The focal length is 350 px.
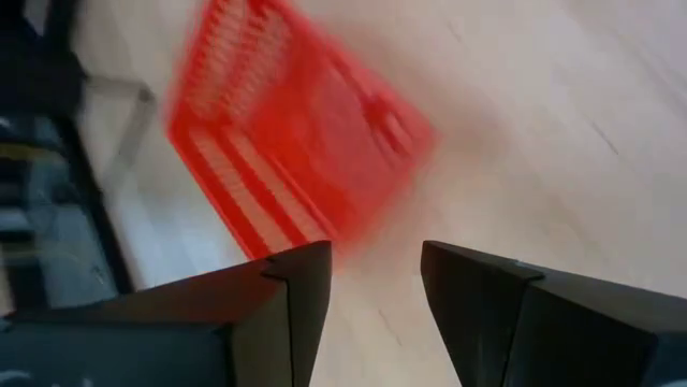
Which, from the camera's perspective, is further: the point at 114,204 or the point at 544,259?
the point at 114,204

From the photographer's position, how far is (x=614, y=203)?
0.469ft

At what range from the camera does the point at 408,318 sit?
0.685ft

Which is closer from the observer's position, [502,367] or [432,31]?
[502,367]

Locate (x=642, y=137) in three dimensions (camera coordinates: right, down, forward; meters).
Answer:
(0.119, -0.024, 0.138)

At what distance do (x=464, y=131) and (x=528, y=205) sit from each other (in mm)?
52

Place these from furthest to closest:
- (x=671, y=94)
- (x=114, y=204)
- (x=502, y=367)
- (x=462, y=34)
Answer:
1. (x=114, y=204)
2. (x=462, y=34)
3. (x=671, y=94)
4. (x=502, y=367)

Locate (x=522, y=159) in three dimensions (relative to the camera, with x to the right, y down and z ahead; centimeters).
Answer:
(8.5, -1.8, 16.8)

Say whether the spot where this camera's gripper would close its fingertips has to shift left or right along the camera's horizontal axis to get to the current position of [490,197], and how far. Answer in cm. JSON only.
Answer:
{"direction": "right", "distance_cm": 6.3}

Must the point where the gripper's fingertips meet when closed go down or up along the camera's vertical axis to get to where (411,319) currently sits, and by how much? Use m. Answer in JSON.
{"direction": "down", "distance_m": 0.055}

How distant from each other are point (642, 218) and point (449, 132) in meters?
0.095

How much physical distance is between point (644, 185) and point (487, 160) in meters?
0.064

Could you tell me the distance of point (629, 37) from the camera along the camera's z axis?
141 millimetres

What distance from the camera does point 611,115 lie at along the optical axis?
0.145 m

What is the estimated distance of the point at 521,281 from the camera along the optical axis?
61 millimetres

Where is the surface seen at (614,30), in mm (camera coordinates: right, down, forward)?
(113, -70, 145)

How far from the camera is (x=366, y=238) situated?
0.229 metres

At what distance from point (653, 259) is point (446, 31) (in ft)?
0.487

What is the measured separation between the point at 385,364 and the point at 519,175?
5.56 inches

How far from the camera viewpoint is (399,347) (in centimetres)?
21.3

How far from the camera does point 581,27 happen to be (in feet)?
0.502

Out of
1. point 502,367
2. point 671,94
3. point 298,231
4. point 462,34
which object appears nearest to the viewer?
point 502,367

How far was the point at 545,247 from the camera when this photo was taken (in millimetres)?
160

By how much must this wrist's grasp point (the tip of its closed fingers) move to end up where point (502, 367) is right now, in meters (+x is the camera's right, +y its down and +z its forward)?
(0.018, 0.012, -0.047)

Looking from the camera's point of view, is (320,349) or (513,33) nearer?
(513,33)

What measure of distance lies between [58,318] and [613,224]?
6.98 inches

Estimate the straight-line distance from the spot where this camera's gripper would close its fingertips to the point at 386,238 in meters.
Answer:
0.111
